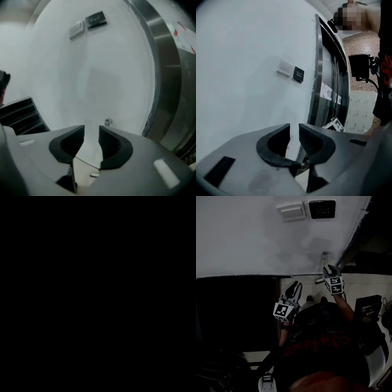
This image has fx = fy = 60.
- Estimate the real-world distance between the point at column 50, row 101 and the point at column 56, row 87. I need it in m. Leave out the unit.
= 0.166
- Estimate the distance that separates the point at column 119, row 52 and the point at column 113, row 74. I need it in m. Leave out the unit.
= 0.074
- Between the point at column 112, row 87 and the point at column 56, row 126, how far is it? I need it in m. Leave out the unit.
= 0.634
- how far past the point at column 119, row 52 is the point at column 50, row 101, depth-wise
I need it in m. Leave out the unit.
= 0.237
- Please identify which of the point at column 56, row 126 and the point at column 113, row 74 is nearest the camera.
= point at column 113, row 74
- Estimate how far from the lens the point at column 112, row 87 is. I need it in m. Leave out the unit.
= 0.185
- Distance of the point at column 63, row 56 from the lens? I need it in m. Leave out the unit.
= 0.229
- What's the depth of the point at column 56, row 87 in this frame? I need it in m. Leave out the unit.
= 0.308
